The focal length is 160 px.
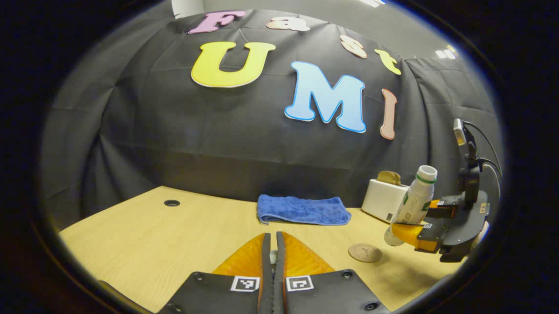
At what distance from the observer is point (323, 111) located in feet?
2.02

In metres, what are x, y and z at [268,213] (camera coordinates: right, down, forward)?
(-0.032, 0.202, 0.455)

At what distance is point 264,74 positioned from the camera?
583mm

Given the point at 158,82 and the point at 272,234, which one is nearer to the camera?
the point at 272,234

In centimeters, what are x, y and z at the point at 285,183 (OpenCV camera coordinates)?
(2.4, 12.1, 61.4)

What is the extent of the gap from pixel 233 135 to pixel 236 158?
10.3 cm

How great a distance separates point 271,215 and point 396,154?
2.517 ft

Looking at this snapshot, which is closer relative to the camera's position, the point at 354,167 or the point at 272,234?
the point at 272,234

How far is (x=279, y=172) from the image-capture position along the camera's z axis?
60.3cm

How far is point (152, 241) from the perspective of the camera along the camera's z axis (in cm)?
19.8

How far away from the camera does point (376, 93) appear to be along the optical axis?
682 millimetres

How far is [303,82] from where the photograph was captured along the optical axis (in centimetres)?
60.7

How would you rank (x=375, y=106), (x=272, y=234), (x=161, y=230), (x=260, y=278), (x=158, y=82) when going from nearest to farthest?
1. (x=260, y=278)
2. (x=161, y=230)
3. (x=272, y=234)
4. (x=158, y=82)
5. (x=375, y=106)

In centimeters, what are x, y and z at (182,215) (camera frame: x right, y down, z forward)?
(-29.0, 19.5, 36.8)

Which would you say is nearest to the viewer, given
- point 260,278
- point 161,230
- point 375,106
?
point 260,278

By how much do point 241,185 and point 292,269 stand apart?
1.787ft

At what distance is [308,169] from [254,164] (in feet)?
0.72

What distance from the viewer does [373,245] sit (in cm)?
31.0

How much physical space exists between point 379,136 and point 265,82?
614mm

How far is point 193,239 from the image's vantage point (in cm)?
26.7

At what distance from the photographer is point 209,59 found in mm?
529

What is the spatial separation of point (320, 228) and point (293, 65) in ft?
2.48

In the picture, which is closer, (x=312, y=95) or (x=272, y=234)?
(x=272, y=234)
